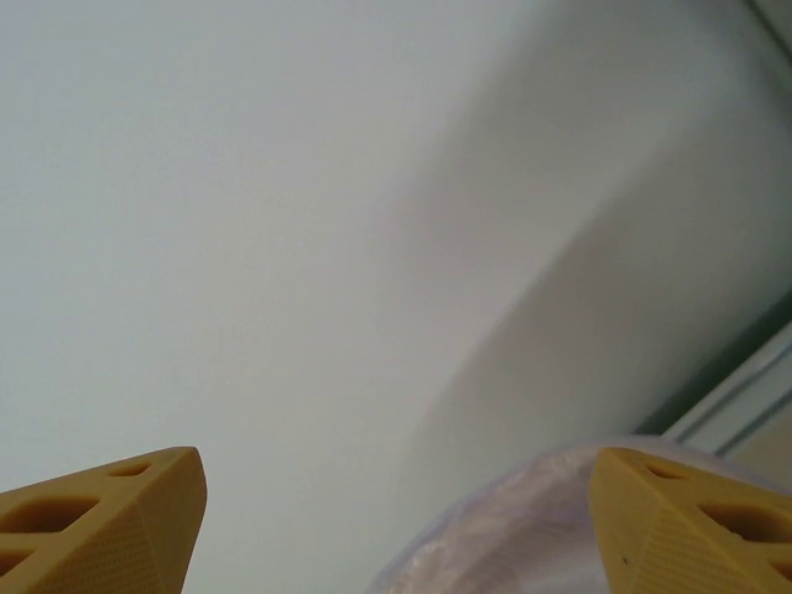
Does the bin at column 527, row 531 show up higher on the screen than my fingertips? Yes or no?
No.

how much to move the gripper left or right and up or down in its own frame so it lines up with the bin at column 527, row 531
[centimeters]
The in-plane displacement from the gripper axis to the bin at column 527, row 531 amounts to 4.7 cm to the right and 8.3 cm down.

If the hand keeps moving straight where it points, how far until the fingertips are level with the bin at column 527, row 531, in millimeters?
Around 50 mm forward.

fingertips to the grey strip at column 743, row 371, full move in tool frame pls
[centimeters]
Measured from the fingertips in the gripper's own frame, the grey strip at column 743, row 371 lies 29.5 cm to the right, 17.3 cm down and 27.4 cm forward.

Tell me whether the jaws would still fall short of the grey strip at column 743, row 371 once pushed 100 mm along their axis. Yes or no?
Yes.

